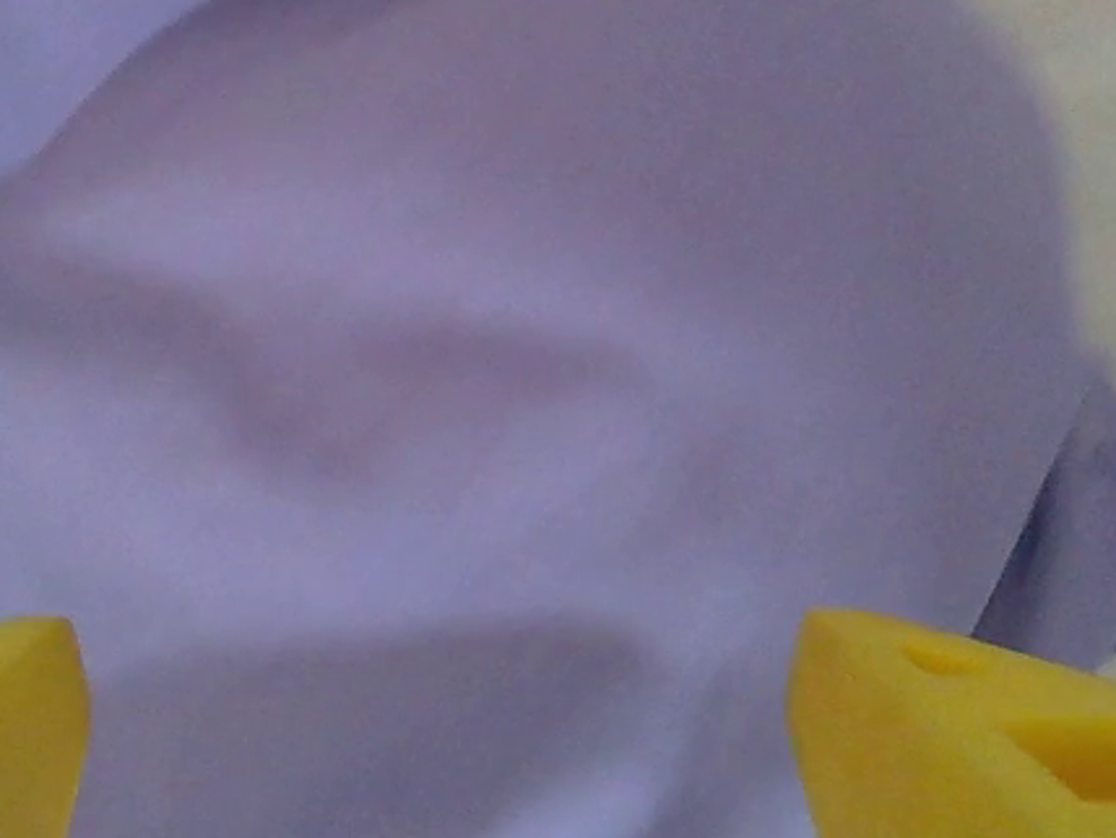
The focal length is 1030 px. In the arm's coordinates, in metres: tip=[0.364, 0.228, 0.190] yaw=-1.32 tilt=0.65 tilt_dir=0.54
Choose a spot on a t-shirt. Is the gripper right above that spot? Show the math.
T-shirt: at (381, 305)
Going straight down, the gripper lands at: (567, 531)
Gap right in the picture ≈ -0.043 m
Gap up in the picture ≈ 0.054 m
Picture right, in the arm's axes = (cos(yaw), sin(yaw)) = (cos(-1.32), sin(-1.32)) = (0.248, -0.969)
Picture up, in the arm's axes = (-sin(yaw), cos(yaw)) = (0.969, 0.248)
Move = gap right · picture right + gap up · picture up = -0.043 · (0.248, -0.969) + 0.054 · (0.969, 0.248) = (0.042, 0.055) m
Target = tip + move = (0.364, 0.228) + (0.042, 0.055) = (0.406, 0.283) m
Length of the move = √(0.042² + 0.055²) = 0.069 m
Lined up (within 0.02 m)? 0.069 ≥ 0.02, so no
